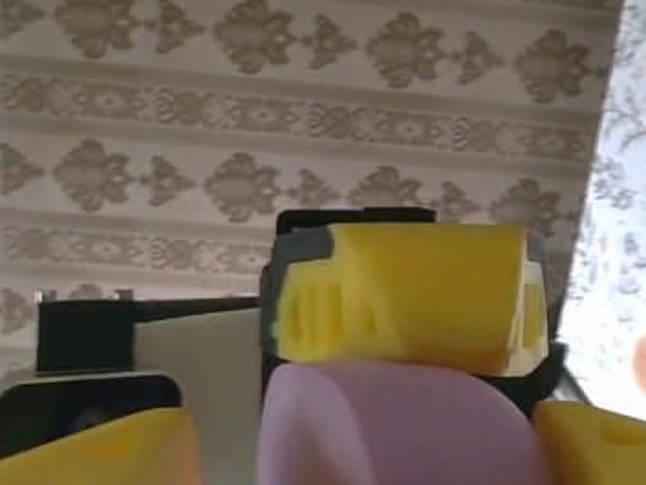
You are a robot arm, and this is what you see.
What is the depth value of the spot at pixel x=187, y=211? 26.5 in
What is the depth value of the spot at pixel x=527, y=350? 4.8 in
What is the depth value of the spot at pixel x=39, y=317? 6.8 in
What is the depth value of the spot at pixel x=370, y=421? 3.1 in
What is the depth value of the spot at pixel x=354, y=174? 26.2 in
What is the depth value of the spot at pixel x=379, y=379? 3.4 in
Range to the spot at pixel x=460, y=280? 4.3 in
